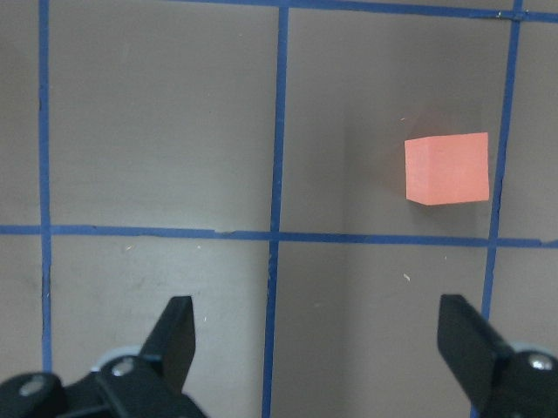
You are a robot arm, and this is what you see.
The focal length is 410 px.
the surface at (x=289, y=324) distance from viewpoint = 17.8 inches.
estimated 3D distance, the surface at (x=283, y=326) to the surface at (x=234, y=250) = 4.0 inches.
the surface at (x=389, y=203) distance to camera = 17.4 inches.
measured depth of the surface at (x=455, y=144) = 14.8 inches.
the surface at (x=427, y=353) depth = 18.2 inches.
